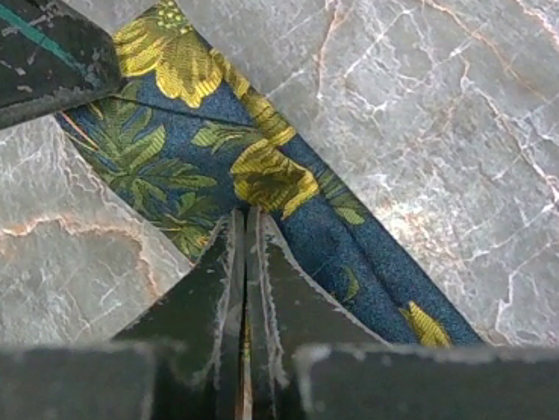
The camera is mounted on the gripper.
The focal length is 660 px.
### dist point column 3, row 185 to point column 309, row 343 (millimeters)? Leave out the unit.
136

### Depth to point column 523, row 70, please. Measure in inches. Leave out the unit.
6.0

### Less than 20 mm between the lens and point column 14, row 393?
no

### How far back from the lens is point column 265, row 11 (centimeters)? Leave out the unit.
17.3

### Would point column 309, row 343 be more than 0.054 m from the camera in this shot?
yes

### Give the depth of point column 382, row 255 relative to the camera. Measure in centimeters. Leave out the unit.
14.9

